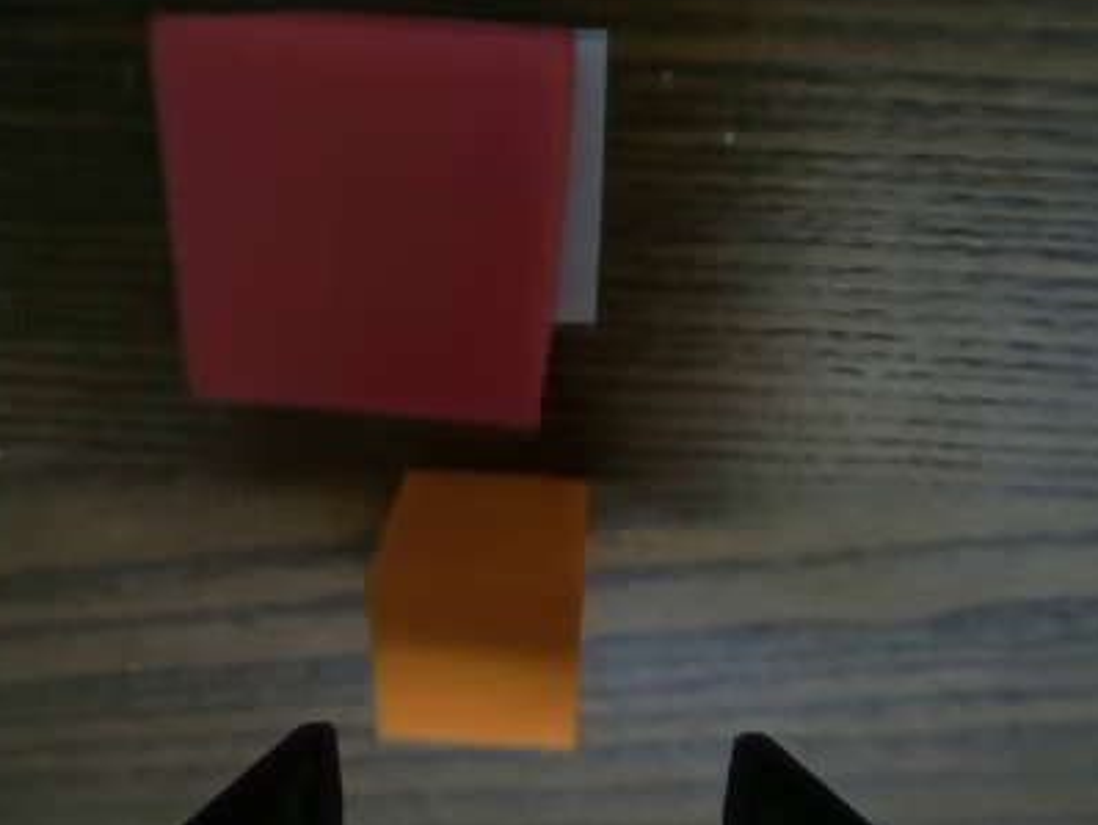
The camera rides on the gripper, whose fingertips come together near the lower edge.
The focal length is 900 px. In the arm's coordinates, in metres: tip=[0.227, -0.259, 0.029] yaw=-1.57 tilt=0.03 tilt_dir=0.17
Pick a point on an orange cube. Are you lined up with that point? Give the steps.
Orange cube: pixel (475, 572)
Going straight down, the gripper lands at: (530, 711)
Error right in the picture ≈ -0.007 m
Error up in the picture ≈ 0.016 m
Picture right, in the arm's axes = (cos(yaw), sin(yaw)) = (cos(-1.57), sin(-1.57)) = (0.001, -1.000)
Picture up, in the arm's axes = (-sin(yaw), cos(yaw)) = (1.000, 0.001)
Move = error right · picture right + error up · picture up = -0.007 · (0.001, -1.000) + 0.016 · (1.000, 0.001) = (0.016, 0.007) m
New position = tip + move = (0.227, -0.259) + (0.016, 0.007) = (0.243, -0.252) m
Distance to move = √(0.016² + 0.007²) = 0.017 m
Lined up (within 0.02 m)? 0.017 < 0.02, so yes
